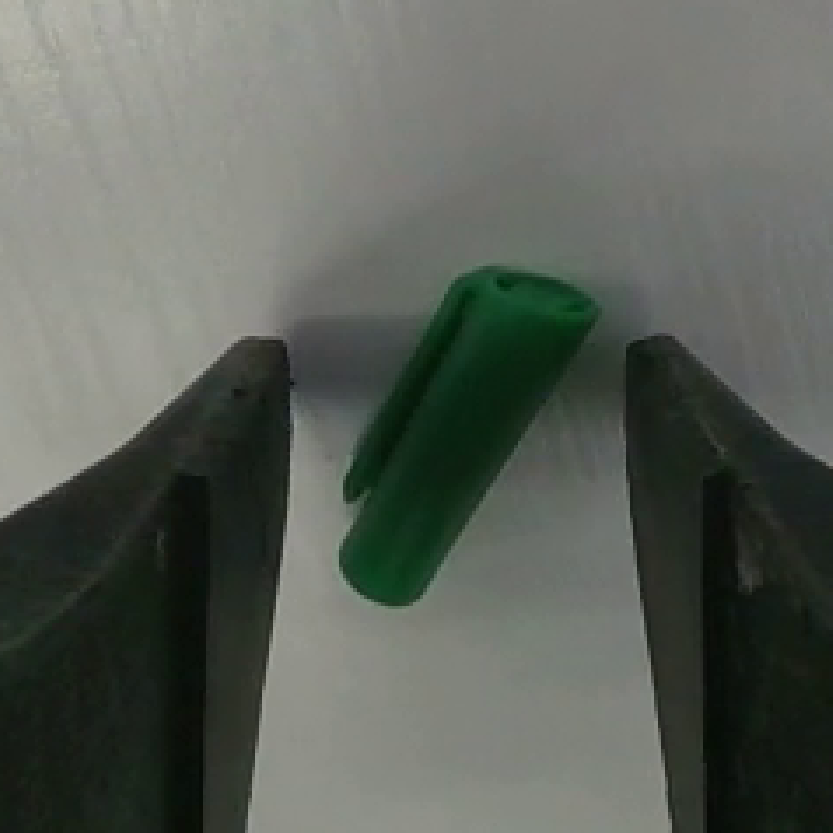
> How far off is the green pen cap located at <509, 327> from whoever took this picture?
141 mm
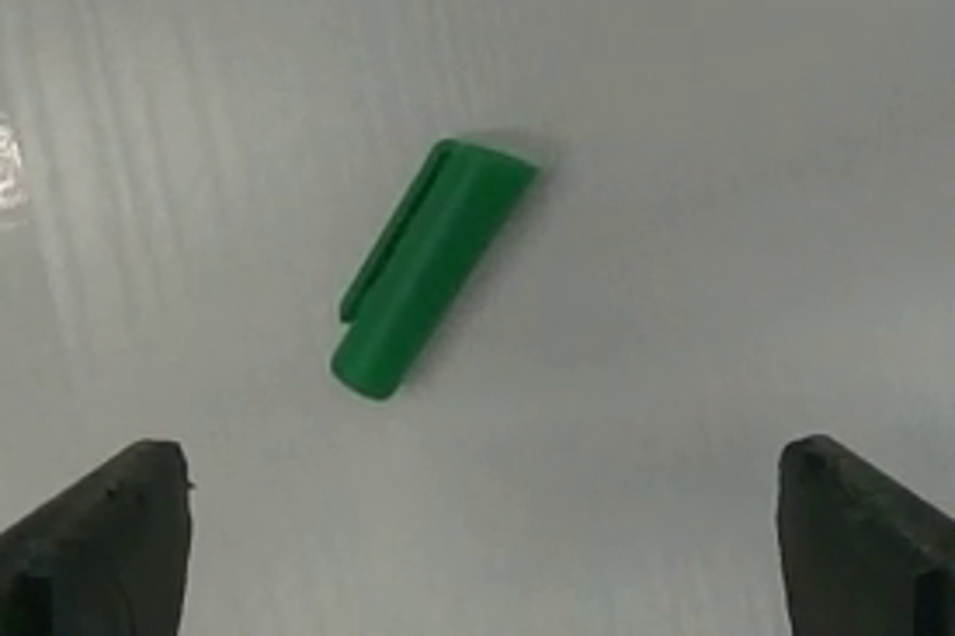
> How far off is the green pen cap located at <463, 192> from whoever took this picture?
192 mm
